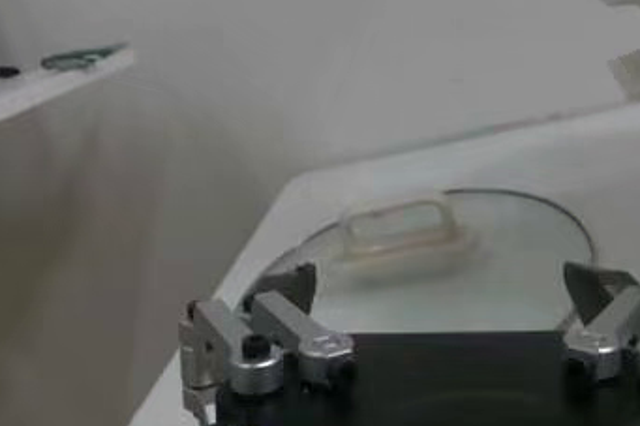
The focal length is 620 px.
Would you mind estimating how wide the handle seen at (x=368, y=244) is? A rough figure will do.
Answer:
4 centimetres
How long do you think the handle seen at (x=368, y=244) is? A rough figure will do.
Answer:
9 centimetres
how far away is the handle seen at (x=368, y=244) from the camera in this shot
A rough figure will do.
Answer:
47 centimetres
